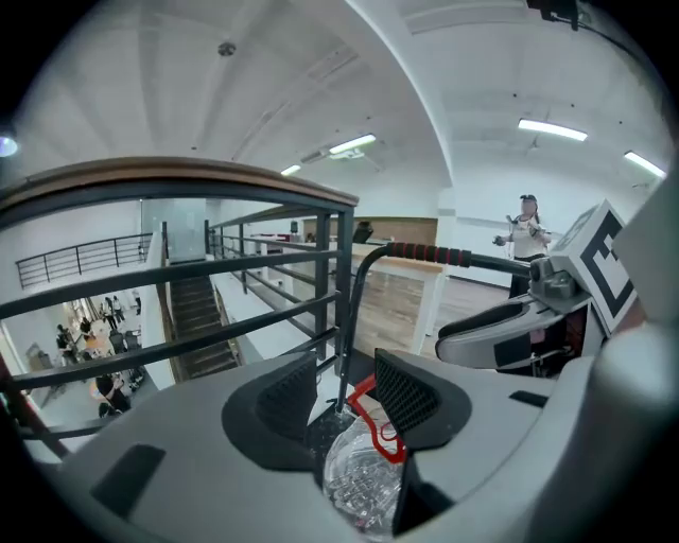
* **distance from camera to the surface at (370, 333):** 1.4 metres.
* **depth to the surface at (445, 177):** 2.7 metres.
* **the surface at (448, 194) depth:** 3.2 metres.
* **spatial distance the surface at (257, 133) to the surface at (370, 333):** 5.1 metres.
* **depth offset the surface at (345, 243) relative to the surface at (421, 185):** -3.0 metres.
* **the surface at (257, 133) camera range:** 3.1 metres.
